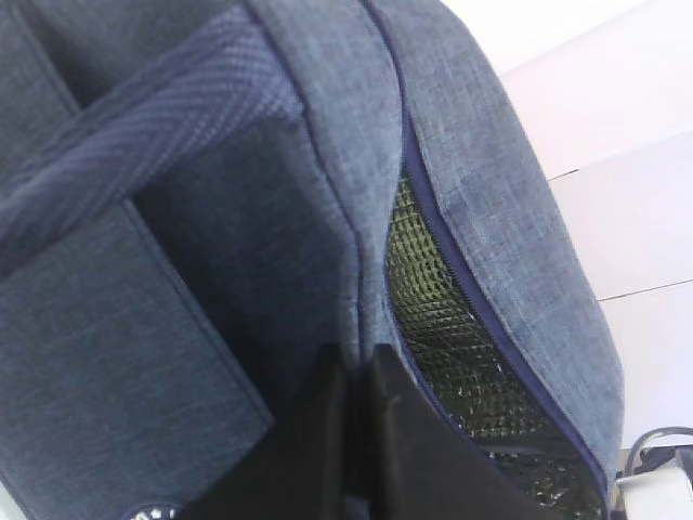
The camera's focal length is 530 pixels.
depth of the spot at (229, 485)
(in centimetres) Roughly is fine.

From the lens, the spot at (229, 485) is about 7 centimetres away.

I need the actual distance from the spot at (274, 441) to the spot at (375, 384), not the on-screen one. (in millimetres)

Measured point to point, the spot at (274, 441) and the spot at (375, 384) are 23 millimetres apart.

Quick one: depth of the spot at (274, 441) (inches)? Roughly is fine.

The estimated depth of the spot at (274, 441) from the camera is 3 inches.

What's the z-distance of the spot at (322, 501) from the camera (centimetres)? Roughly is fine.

The spot at (322, 501) lies at roughly 6 centimetres from the camera.

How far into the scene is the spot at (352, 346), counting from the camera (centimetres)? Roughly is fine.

The spot at (352, 346) has a depth from the camera of 11 centimetres.

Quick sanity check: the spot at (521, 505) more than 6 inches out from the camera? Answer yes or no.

no

